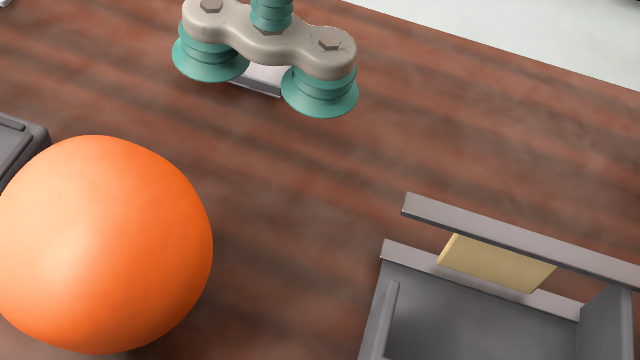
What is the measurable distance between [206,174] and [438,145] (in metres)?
0.211

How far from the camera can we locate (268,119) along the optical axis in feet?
1.751

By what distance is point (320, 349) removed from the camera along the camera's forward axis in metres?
0.419

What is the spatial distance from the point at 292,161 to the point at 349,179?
2.02 inches

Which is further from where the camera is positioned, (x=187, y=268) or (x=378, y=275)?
(x=378, y=275)

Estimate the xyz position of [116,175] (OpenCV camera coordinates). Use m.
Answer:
(-0.110, -0.002, 0.323)

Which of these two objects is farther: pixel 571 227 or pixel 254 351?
pixel 571 227

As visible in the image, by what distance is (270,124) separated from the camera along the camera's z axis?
1.741ft

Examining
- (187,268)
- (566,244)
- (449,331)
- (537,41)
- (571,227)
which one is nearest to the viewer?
(187,268)

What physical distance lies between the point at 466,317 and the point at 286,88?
27.1 centimetres

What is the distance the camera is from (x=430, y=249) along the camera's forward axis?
0.479 meters

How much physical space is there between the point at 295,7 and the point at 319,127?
164mm

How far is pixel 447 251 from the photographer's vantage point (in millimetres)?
431

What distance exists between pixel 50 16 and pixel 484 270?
1.505 ft

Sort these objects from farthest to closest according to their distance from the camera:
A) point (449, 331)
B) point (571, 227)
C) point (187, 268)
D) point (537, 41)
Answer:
point (537, 41) > point (571, 227) > point (449, 331) > point (187, 268)

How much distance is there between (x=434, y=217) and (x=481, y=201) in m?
0.132

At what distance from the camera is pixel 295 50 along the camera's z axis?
0.737 ft

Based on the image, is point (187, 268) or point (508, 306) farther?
point (508, 306)

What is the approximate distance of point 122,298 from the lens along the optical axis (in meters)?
0.306

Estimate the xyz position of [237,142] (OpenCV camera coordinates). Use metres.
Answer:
(-0.071, -0.032, 0.514)

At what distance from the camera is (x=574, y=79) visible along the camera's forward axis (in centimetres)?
62.5

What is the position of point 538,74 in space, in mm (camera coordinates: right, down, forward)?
(228, -110, 622)

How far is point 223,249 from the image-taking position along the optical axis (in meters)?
0.453
